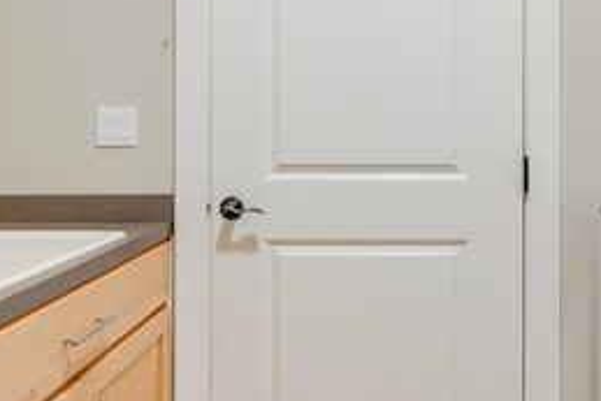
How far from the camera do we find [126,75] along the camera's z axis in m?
1.90

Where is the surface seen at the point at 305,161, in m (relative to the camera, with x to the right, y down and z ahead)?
(0.02, -0.12, 1.84)

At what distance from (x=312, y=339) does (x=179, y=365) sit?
0.38 metres

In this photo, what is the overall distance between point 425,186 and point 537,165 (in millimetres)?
321

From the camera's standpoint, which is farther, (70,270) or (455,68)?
(455,68)

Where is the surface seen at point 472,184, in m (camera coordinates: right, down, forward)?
(0.49, -0.05, 1.78)

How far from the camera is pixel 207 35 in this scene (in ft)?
6.00

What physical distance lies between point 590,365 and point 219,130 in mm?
1250

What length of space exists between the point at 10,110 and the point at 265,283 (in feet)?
2.91

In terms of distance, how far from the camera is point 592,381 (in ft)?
5.97

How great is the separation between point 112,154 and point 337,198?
658mm

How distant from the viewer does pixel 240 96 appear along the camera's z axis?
1.84 metres

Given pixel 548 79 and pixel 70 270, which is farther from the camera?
pixel 548 79

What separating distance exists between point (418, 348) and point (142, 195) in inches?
35.4

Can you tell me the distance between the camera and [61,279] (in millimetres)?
1276

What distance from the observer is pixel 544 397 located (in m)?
1.82

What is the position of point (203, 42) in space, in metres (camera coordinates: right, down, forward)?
(-0.27, -0.45, 1.83)

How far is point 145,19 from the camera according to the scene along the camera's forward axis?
1.87m

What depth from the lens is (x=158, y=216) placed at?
1.92 m

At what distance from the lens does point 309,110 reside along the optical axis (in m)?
1.82
